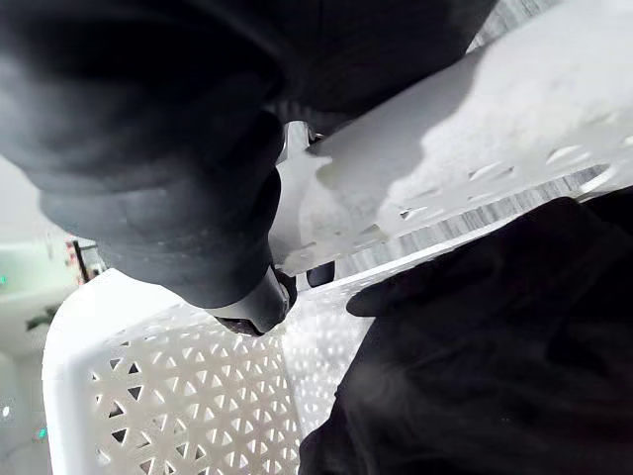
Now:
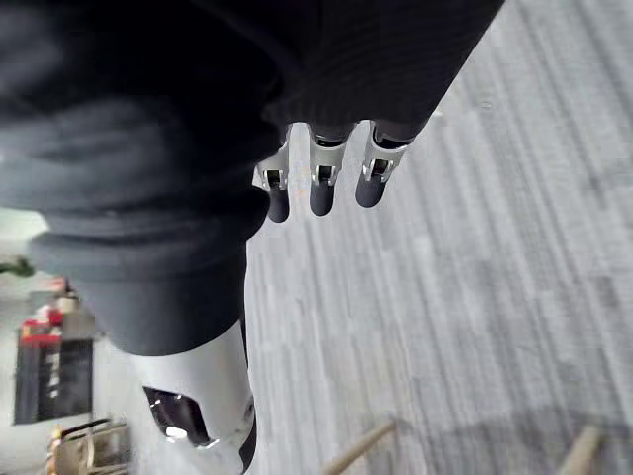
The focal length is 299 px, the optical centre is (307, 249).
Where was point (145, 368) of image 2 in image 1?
on the gripper
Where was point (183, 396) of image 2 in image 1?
on the gripper
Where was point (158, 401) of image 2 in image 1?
on the gripper
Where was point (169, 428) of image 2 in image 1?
on the gripper
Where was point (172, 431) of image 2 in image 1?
on the gripper
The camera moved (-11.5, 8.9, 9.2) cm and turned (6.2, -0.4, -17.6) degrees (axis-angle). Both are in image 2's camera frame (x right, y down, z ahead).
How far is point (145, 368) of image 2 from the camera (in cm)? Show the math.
Same point in image 1: it moves with the camera, so can't triangulate
Estimated depth ≈ 6.3 cm
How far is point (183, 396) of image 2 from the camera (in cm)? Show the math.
Same point in image 1: it moves with the camera, so can't triangulate
Estimated depth ≈ 6.6 cm
